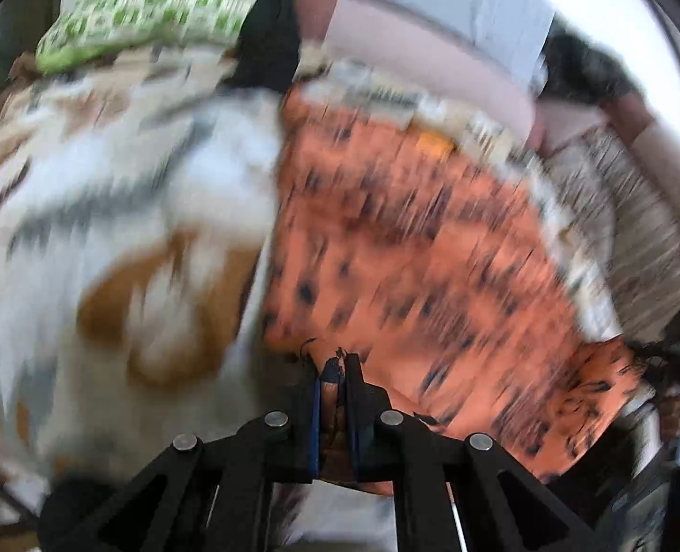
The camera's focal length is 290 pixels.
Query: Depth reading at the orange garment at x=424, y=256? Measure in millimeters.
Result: The scene depth at the orange garment at x=424, y=256 is 279 millimetres.
